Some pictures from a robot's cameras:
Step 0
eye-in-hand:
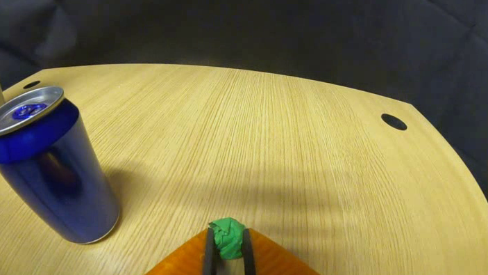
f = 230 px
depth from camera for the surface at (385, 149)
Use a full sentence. The z-distance from the camera to the surface at (385, 149) is 0.248 m.
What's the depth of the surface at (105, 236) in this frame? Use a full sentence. The camera sees the surface at (105, 236) at a depth of 0.121 m.
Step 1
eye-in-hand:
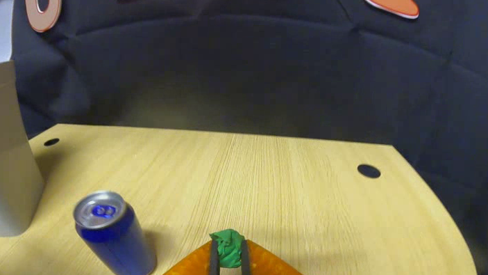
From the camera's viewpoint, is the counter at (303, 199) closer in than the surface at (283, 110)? yep
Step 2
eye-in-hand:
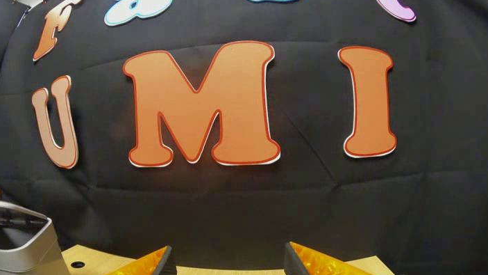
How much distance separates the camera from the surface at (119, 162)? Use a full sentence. The picture puts the surface at (119, 162) at a depth of 0.495 m.
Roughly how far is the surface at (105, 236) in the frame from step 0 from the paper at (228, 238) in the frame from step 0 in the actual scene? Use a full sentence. The distance of the surface at (105, 236) in the frame from step 0 from the paper at (228, 238) in the frame from step 0 is about 0.090 m.
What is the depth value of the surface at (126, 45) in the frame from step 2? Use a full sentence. Seen from the camera, the surface at (126, 45) in the frame from step 2 lies at a depth of 0.483 m.
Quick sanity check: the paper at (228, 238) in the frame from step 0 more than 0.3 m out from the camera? nope
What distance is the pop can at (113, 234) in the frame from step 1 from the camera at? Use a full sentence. The distance between the camera and the pop can at (113, 234) in the frame from step 1 comes out to 0.129 m.
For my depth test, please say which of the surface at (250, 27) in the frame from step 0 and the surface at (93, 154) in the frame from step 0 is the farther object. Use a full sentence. Looking at the surface at (250, 27) in the frame from step 0 and the surface at (93, 154) in the frame from step 0, the one further back is the surface at (250, 27) in the frame from step 0.
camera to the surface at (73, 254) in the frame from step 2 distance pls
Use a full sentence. The surface at (73, 254) in the frame from step 2 has a depth from the camera of 0.505 m.
